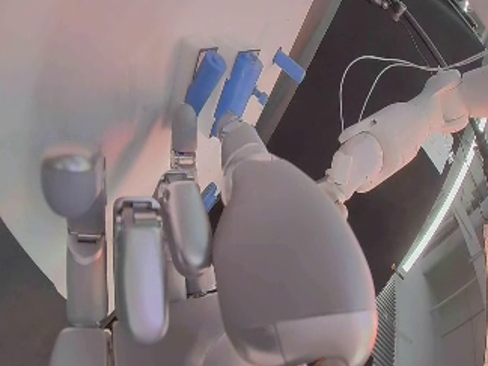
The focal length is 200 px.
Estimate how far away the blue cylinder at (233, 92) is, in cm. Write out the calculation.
Actual size ≈ 2.0 cm
Opposite edges: (223, 88), (248, 98)
Size in pixels = √((248 - 223)² + (98 - 88)²) = 27 px
Distance = focal length · actual size / size in pixels = 200 · 2.0 / 27 = 14.8 cm
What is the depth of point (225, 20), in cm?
12.5
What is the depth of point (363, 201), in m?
0.900
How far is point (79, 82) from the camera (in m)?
0.068
